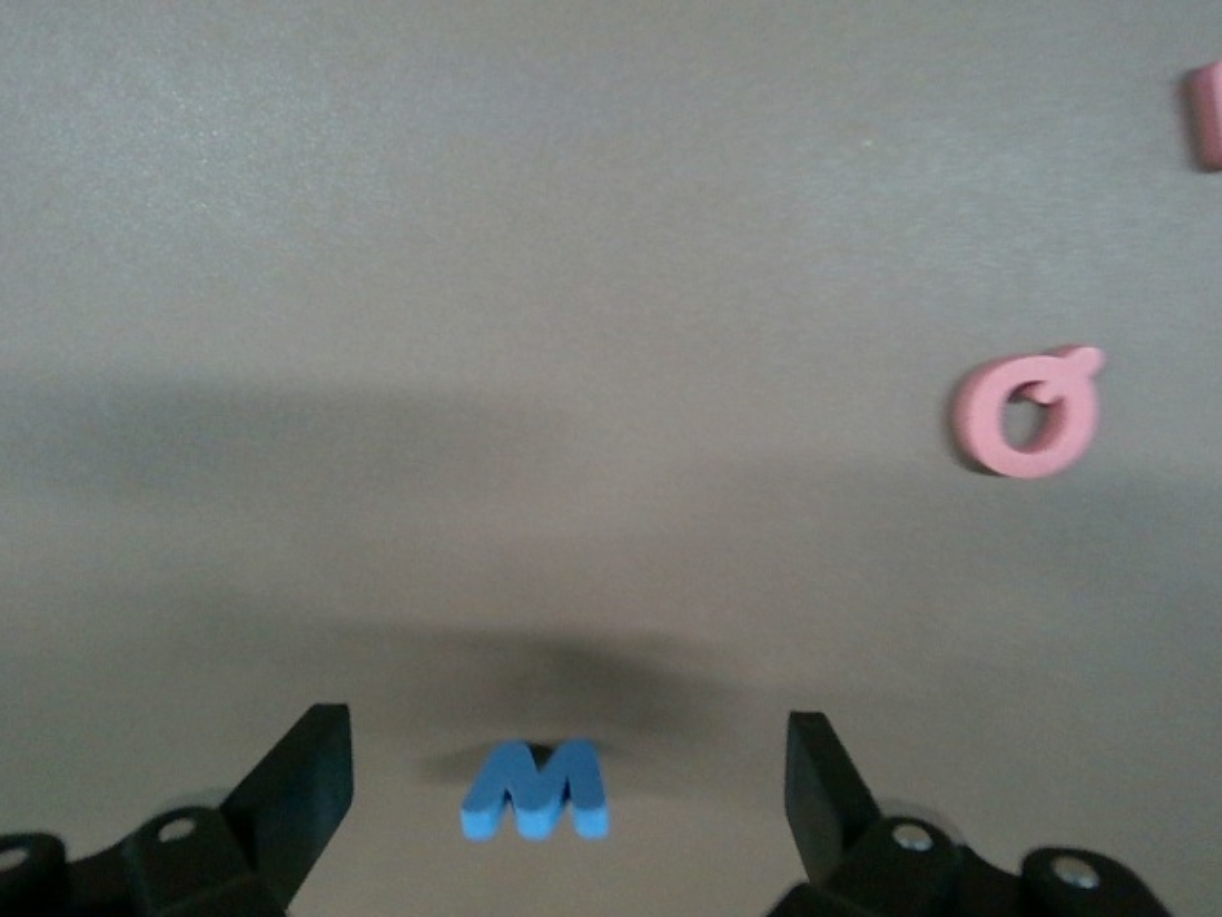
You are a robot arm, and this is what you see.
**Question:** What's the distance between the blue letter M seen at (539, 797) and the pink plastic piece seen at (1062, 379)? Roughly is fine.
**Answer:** Around 17 cm

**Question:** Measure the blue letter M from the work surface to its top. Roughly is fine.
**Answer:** Around 3 cm

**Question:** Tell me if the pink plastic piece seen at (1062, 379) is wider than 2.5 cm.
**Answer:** Yes

